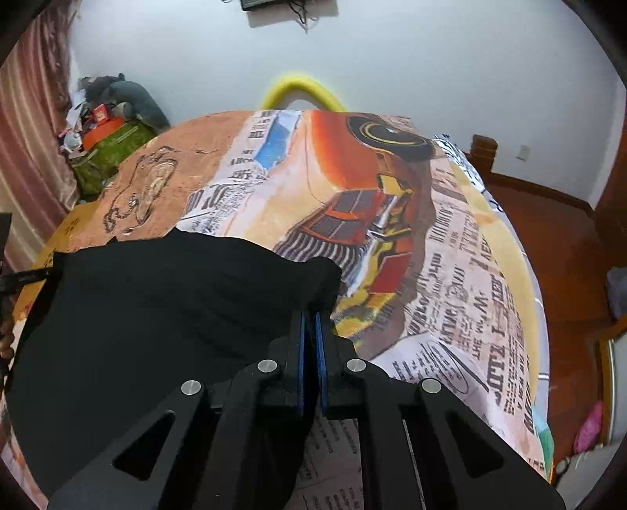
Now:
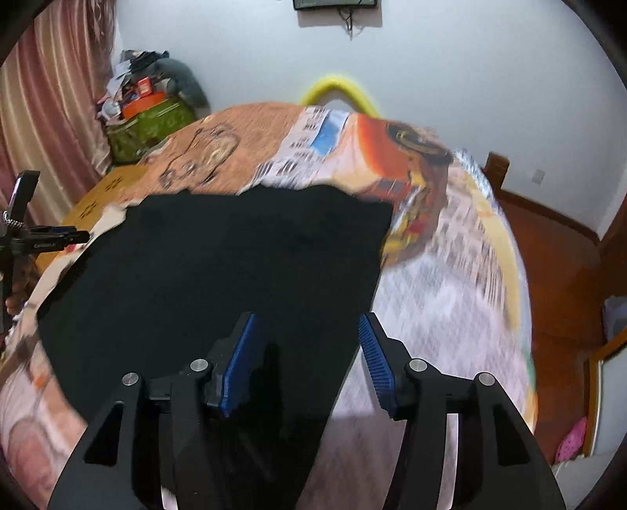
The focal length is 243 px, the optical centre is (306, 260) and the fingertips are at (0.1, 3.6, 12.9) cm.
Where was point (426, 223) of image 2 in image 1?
[409, 254]
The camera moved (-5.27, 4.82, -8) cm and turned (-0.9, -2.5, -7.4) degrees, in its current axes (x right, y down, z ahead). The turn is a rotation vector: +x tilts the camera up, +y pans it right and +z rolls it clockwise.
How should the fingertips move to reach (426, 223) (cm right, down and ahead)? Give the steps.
In image 1: (409, 254)
Lens distortion: too large to triangulate
Estimated depth ≈ 25.7 cm
Right of the camera ≈ 14.2 cm
Down from the camera ≈ -4.4 cm
Offset = (right, down, depth) − fingertips = (14.2, -4.4, 25.7) − (0.1, 3.6, 12.9) = (14.1, -8.0, 12.8) cm
Between the fingers? no
